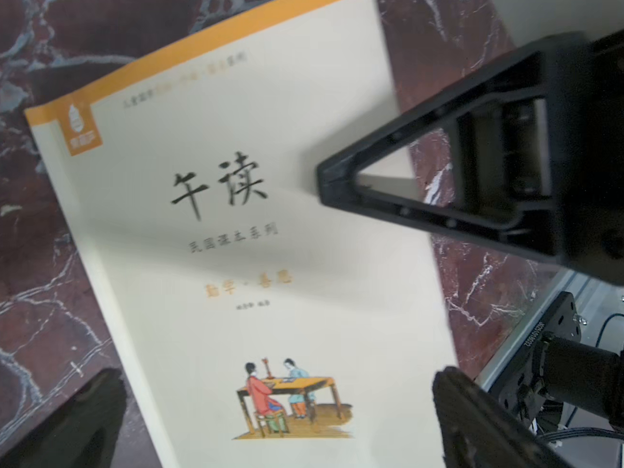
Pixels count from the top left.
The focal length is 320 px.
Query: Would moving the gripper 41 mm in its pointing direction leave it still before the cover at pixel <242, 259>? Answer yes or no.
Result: yes
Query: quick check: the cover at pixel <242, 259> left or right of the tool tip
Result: With the gripper as reference, the cover at pixel <242, 259> sits to the left.
